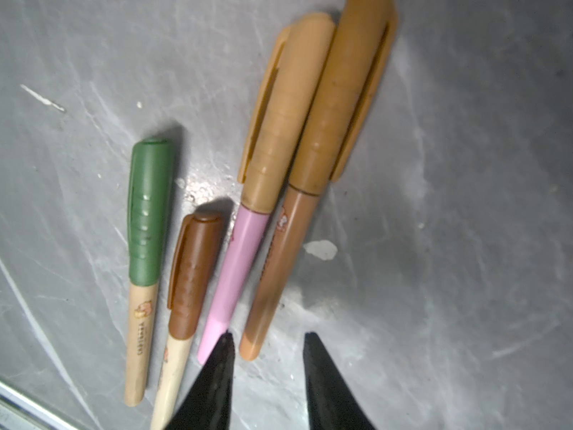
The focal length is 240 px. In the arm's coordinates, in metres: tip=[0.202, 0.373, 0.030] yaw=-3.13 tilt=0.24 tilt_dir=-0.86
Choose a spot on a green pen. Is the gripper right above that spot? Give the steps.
Green pen: pixel (154, 151)
Where the gripper would land: (267, 330)
Error right in the picture ~ -0.039 m
Error up in the picture ~ 0.068 m
Picture right, in the arm's axes = (cos(yaw), sin(yaw)) = (cos(-3.13), sin(-3.13)) = (-1.000, -0.012)
Picture up, in the arm's axes = (-sin(yaw), cos(yaw)) = (0.012, -1.000)
Move = error right * picture right + error up * picture up = -0.039 * (-1.000, -0.012) + 0.068 * (0.012, -1.000) = (0.040, -0.068) m
Goal = tip + move = (0.202, 0.373) + (0.040, -0.068) = (0.242, 0.305) m
Distance to move = sqrt(0.040**2 + (-0.068)**2) = 0.079 m
Lined up (within 0.02 m)? 0.079 >= 0.02, so no
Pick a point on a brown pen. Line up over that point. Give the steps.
Brown pen: pixel (197, 248)
Where the gripper would land: (267, 330)
Error right in the picture ~ -0.027 m
Error up in the picture ~ 0.034 m
Picture right, in the arm's axes = (cos(yaw), sin(yaw)) = (cos(-3.13), sin(-3.13)) = (-1.000, -0.012)
Picture up, in the arm's axes = (-sin(yaw), cos(yaw)) = (0.012, -1.000)
Move = error right * picture right + error up * picture up = -0.027 * (-1.000, -0.012) + 0.034 * (0.012, -1.000) = (0.027, -0.034) m
Goal = tip + move = (0.202, 0.373) + (0.027, -0.034) = (0.229, 0.339) m
Distance to move = sqrt(0.027**2 + (-0.034)**2) = 0.043 m
Already lined up (within 0.02 m)? 0.043 >= 0.02, so no
